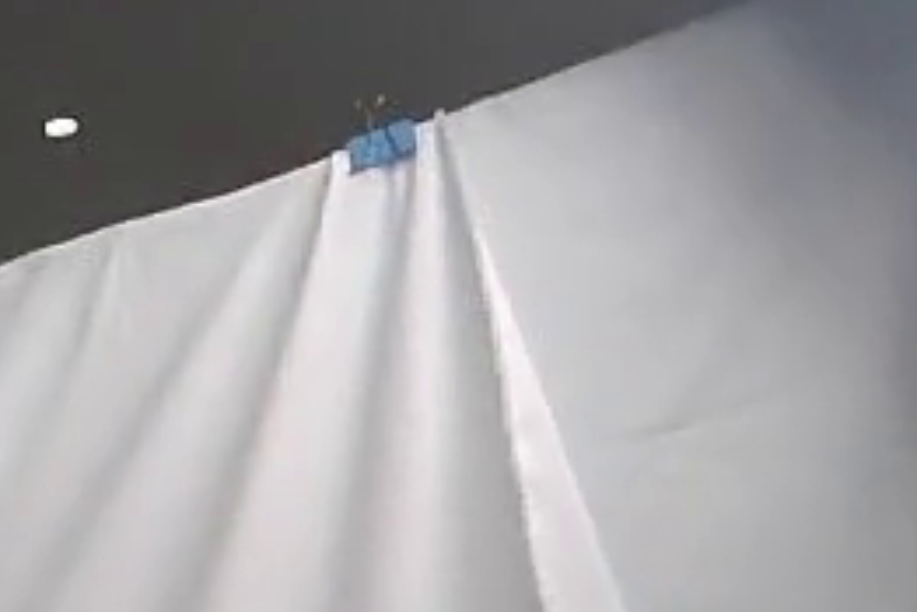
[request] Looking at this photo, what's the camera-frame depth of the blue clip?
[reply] Approx. 1.21 m.
